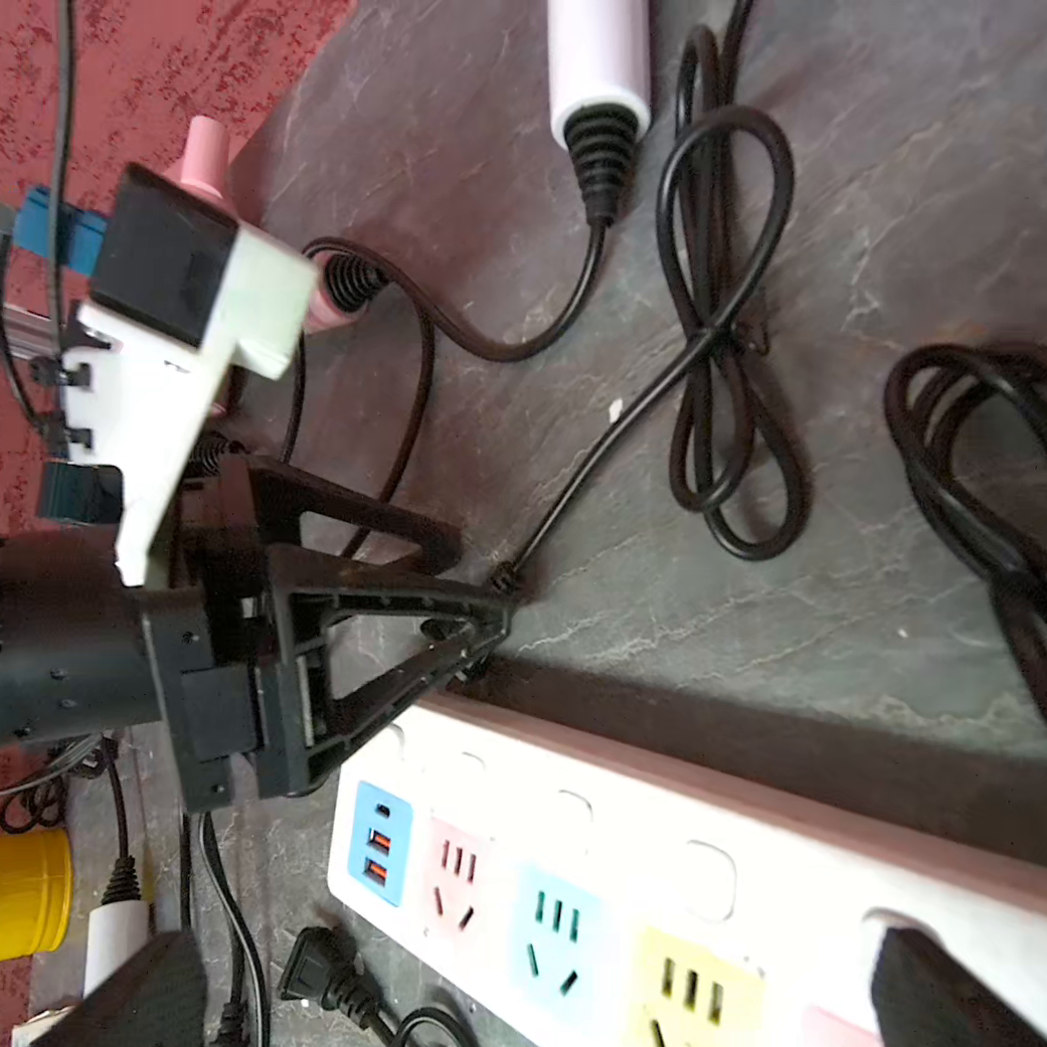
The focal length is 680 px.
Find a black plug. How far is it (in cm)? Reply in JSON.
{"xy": [325, 978], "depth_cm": 28.4}
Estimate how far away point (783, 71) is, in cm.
20.0
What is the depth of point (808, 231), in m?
0.191
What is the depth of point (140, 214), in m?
0.152
